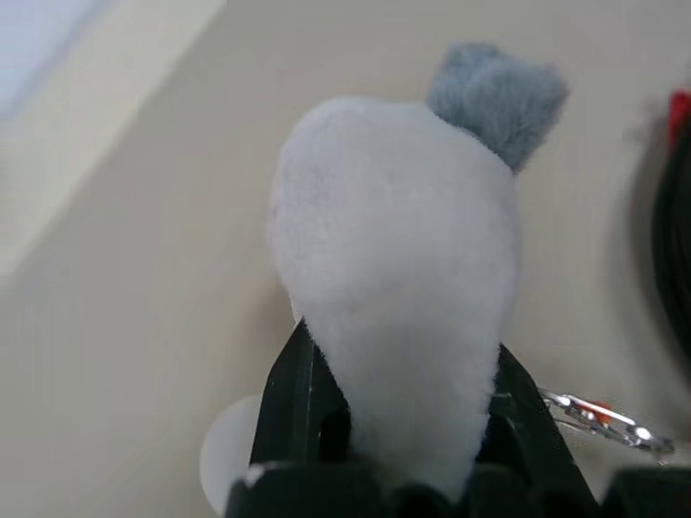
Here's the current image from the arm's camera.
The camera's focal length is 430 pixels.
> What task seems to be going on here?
The gripper seems to be picking up or holding a soft plush item.
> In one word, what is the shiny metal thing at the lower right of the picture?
Clasp
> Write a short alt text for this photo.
A fuzzy white plush with a blue-grey tip sits between black gripper jaws above a pale surface.
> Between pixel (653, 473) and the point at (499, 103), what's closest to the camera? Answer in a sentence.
Between pixel (653, 473) and the point at (499, 103), the one closer to the camera is pixel (653, 473).
